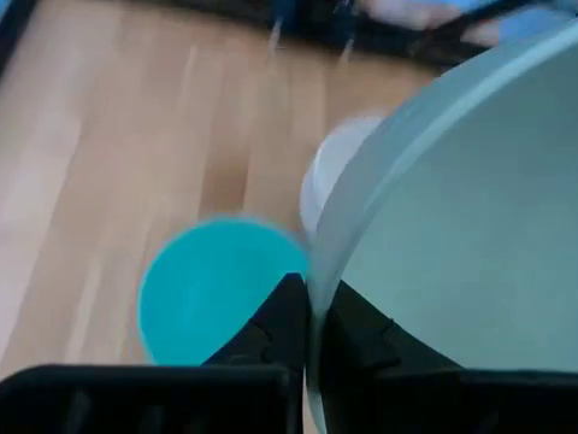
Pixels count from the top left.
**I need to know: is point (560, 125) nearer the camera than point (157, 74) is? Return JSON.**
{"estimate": true}

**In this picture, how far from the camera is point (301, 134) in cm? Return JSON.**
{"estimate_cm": 49.6}

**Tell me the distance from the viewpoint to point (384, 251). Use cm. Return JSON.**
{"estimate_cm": 11.8}

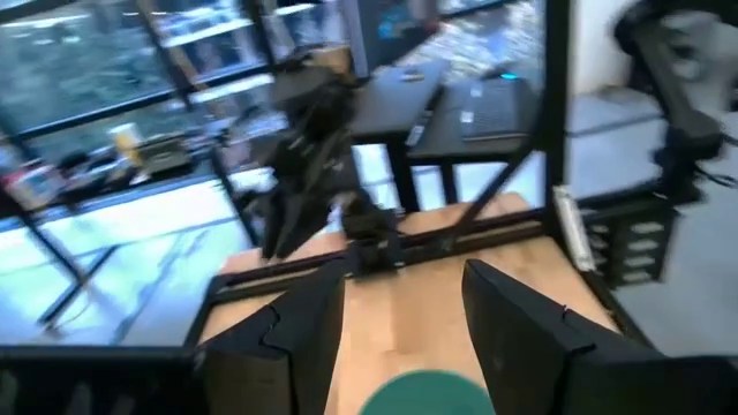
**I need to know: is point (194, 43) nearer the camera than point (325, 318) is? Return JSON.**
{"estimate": false}

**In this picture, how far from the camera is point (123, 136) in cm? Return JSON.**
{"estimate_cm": 196.0}

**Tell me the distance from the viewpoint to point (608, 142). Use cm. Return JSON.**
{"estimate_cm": 245.5}

